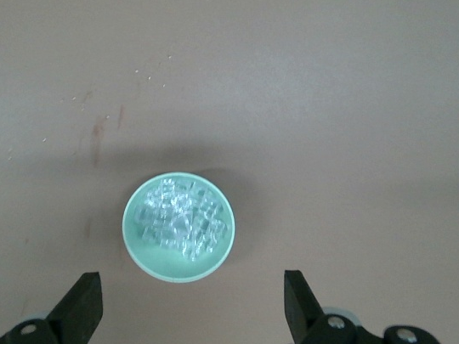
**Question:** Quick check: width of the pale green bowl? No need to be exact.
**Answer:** About 5 in.

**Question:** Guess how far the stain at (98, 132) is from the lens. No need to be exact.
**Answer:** About 17 in.

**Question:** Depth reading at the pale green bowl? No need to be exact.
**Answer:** About 17 in.

